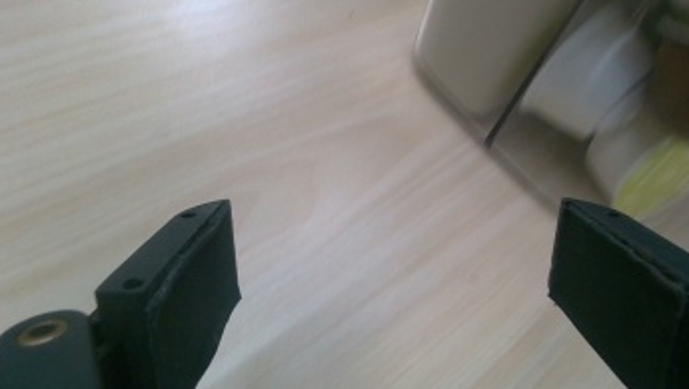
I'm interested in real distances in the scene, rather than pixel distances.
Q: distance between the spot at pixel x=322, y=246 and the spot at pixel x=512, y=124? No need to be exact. 118 millimetres
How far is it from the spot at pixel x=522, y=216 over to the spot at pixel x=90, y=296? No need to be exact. 176 millimetres
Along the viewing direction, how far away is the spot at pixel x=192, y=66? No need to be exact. 211 millimetres
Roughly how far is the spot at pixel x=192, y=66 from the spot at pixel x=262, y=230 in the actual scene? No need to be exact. 95 millimetres
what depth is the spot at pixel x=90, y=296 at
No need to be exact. 150 millimetres
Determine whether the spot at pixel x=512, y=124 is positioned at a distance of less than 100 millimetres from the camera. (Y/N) N
